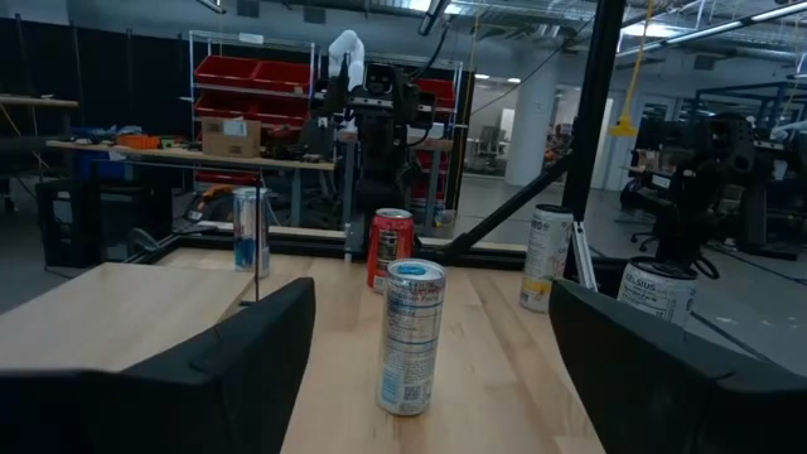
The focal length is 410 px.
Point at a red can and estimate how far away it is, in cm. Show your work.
Pixel: (394, 222)
Opposite edges: (370, 248), (411, 253)
Span in pixels = sqrt((411 - 370)^2 + (253 - 248)^2) = 41 px
Physical span: about 6.4 cm
Distance = focal length * physical span / span in pixels = 410 * 6.4 / 41 = 64.0 cm
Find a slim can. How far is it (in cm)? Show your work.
Pixel: (245, 233)
Opposite edges: (233, 232), (267, 232)
Span in pixels = 267 - 233 = 34 px
Physical span: about 4.9 cm
Distance = focal length * physical span / span in pixels = 410 * 4.9 / 34 = 59.1 cm
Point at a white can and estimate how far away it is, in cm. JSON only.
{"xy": [657, 289], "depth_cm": 35.1}
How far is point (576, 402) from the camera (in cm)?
42.3
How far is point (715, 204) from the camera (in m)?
0.688
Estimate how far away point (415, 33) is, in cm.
481.6
